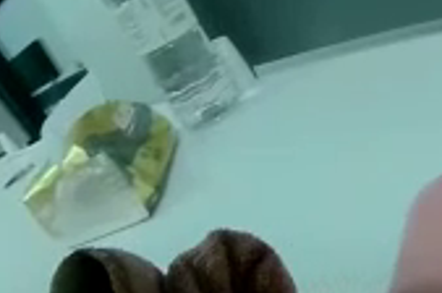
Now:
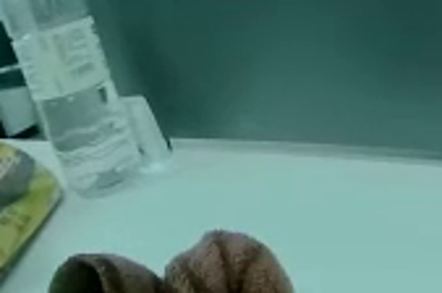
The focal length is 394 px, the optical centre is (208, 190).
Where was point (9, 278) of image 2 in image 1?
[164, 195]
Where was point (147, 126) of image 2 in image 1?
[234, 61]
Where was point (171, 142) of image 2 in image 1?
[256, 70]
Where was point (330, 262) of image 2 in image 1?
[424, 101]
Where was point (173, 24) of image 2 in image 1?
out of view
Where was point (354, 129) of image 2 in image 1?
[409, 11]
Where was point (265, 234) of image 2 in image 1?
[365, 100]
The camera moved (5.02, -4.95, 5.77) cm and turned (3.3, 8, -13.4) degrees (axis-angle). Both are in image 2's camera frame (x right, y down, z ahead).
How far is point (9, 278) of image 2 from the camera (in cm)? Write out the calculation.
In image 1: (164, 195)
Lens distortion: too large to triangulate
Estimated depth ≈ 24.0 cm
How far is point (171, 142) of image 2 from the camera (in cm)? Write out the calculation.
In image 1: (256, 70)
Lens distortion: small
Without the rotation = (256, 70) rotated by (-3.3, -8, 13.4) degrees = (224, 103)
Shift in x = 224 - 171 = 53 px
Pixels from centre = 224 - 208 = 16 px
Depth = (focal length · move right - pixels from centre · move ahead) / shift = (394 · 5.02 - 16 · 5.77) / 53 = (1977.88 - 92.32) / 53 = 1885.56 / 53 = 35.6 cm
